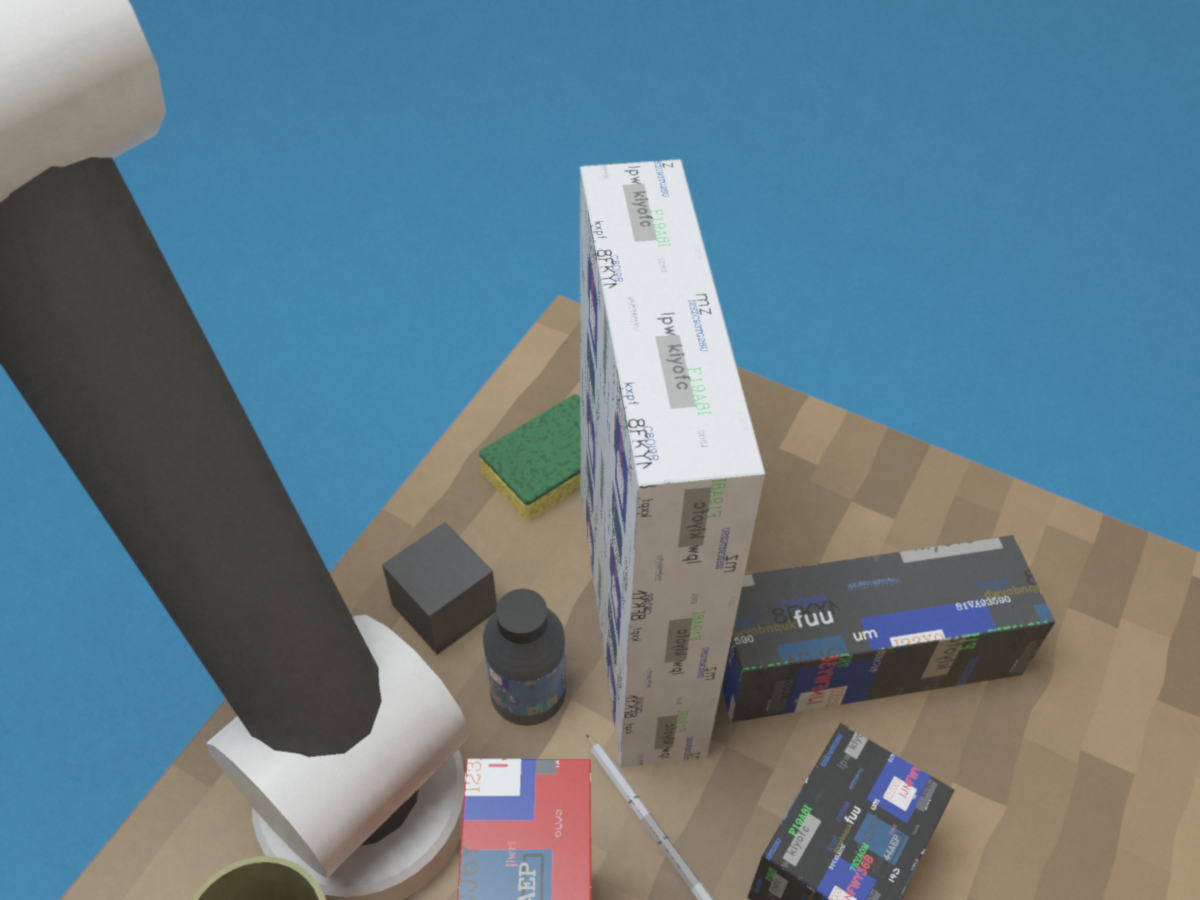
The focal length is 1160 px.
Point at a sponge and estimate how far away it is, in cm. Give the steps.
Position in the image: (538, 459)
Edges: (524, 424), (567, 496)
Size in the image = sqrt((567 - 524)^2 + (496 - 424)^2) = 84 px
Physical size ≈ 6.4 cm
Distance = focal length * physical size / size in the image = 1160 * 6.4 / 84 = 88.4 cm
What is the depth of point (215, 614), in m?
0.51
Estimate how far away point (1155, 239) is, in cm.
214.2
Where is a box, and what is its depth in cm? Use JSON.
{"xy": [660, 459], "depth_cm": 50.2}
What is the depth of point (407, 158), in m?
2.26
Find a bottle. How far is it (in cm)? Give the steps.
Position in the image: (525, 658)
Edges: (485, 658), (564, 655)
Size in the image = sqrt((564 - 485)^2 + (658 - 655)^2) = 79 px
Physical size ≈ 4.7 cm
Distance = focal length * physical size / size in the image = 1160 * 4.7 / 79 = 69.0 cm
